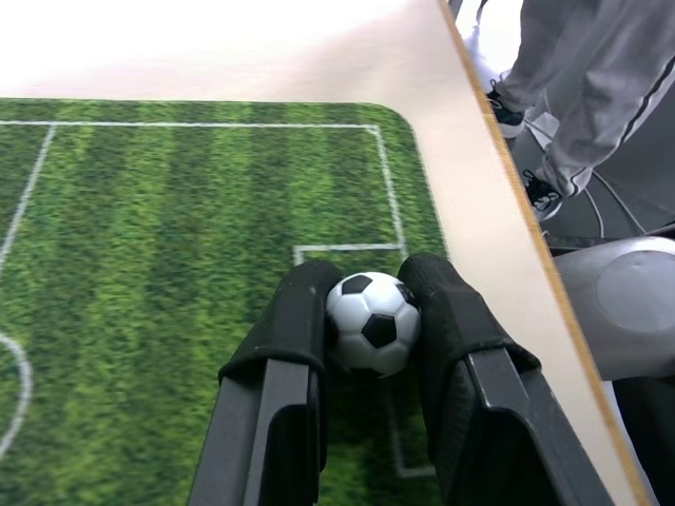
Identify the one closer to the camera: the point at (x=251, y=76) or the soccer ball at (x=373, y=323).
The soccer ball at (x=373, y=323)

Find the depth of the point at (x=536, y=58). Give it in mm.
921 mm

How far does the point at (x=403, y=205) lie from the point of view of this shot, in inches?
5.0 in

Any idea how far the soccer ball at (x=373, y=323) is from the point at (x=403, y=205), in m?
0.059 m

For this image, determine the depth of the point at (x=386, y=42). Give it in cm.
18.1 cm

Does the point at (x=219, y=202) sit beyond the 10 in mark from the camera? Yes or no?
No

